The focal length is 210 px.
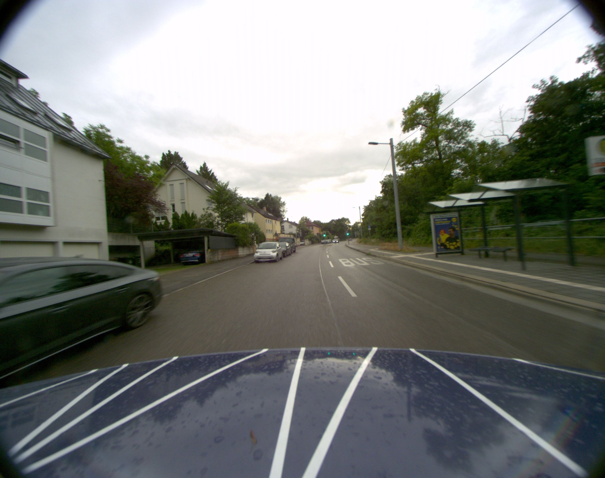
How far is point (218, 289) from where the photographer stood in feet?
25.7

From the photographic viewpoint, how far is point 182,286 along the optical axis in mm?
8457

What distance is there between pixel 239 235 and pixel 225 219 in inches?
244

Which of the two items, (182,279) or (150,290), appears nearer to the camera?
(150,290)

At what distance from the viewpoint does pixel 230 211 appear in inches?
954

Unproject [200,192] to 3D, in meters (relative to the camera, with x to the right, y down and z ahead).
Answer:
(-14.59, -6.85, 30.06)

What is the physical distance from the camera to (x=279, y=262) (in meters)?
16.0

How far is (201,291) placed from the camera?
24.8 feet

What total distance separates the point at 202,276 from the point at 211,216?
16876 millimetres

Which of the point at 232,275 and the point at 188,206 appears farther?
the point at 188,206

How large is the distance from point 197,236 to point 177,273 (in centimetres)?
506

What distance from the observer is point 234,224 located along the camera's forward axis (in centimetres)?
2126

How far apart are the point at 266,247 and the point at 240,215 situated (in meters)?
8.73

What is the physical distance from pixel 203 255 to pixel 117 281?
525 inches

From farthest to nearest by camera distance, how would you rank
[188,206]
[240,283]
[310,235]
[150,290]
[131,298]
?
1. [310,235]
2. [188,206]
3. [240,283]
4. [150,290]
5. [131,298]

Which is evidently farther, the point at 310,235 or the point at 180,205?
the point at 310,235

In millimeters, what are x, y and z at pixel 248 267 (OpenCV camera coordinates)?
(-3615, 1686, 13837)

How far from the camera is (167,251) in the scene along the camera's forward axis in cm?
2060

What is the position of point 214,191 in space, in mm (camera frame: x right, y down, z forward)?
(-10269, -5723, 24528)

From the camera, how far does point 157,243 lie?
20041mm

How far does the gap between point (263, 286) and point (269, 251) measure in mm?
7517

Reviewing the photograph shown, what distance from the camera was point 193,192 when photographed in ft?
99.1

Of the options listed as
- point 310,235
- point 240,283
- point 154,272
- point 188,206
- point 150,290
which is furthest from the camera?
point 310,235
